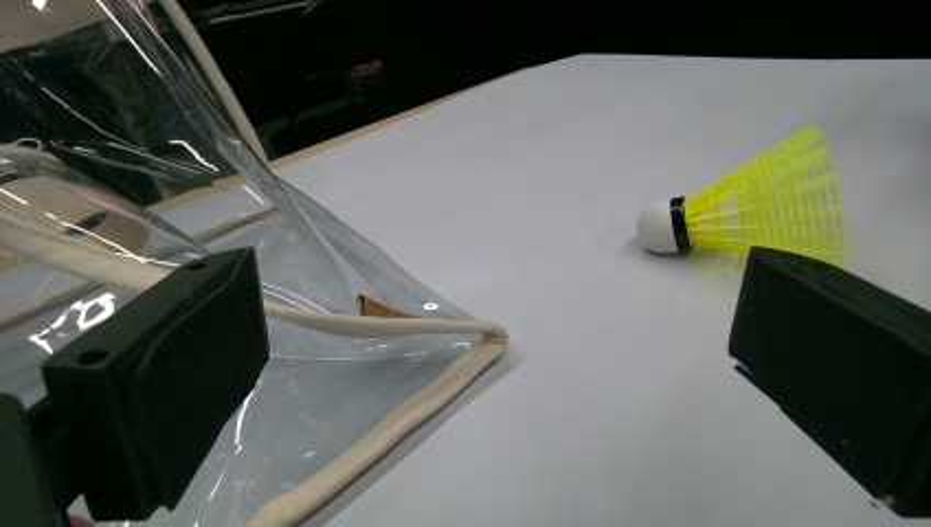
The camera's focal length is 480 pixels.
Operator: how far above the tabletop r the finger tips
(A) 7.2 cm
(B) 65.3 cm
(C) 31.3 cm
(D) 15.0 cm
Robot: A
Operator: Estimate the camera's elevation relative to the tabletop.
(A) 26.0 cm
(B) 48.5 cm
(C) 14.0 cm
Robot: C
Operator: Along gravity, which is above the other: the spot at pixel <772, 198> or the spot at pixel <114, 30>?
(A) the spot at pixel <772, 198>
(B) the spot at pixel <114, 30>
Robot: B
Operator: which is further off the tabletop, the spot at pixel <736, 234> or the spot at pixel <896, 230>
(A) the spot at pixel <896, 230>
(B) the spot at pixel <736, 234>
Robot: B
